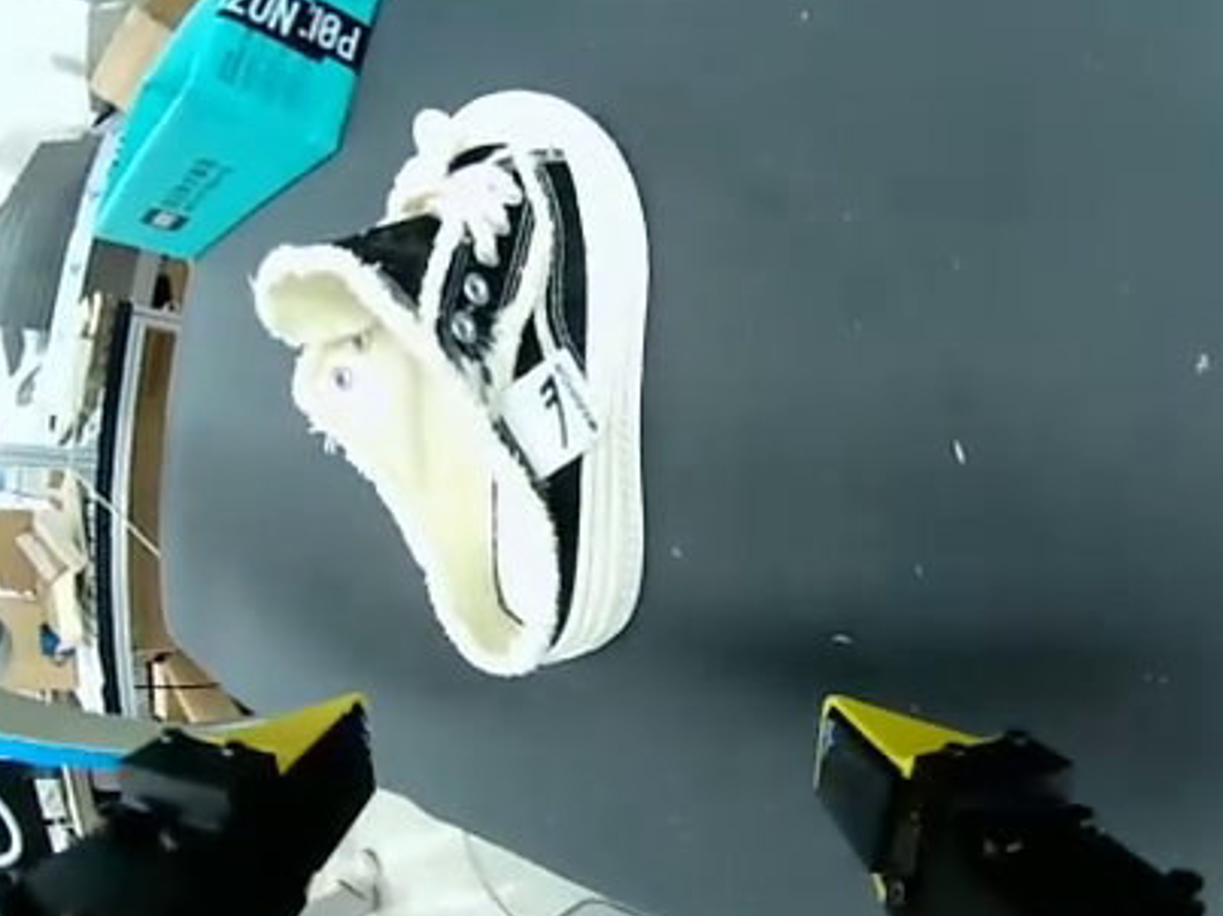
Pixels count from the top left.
### With the gripper opened to 30 cm, will the shoe at [468, 332] fit between the fingers?
Yes.

### what's the real distance the box at [247, 98] to the white sole at [529, 119]
Use cm.
Approx. 29.2 cm.

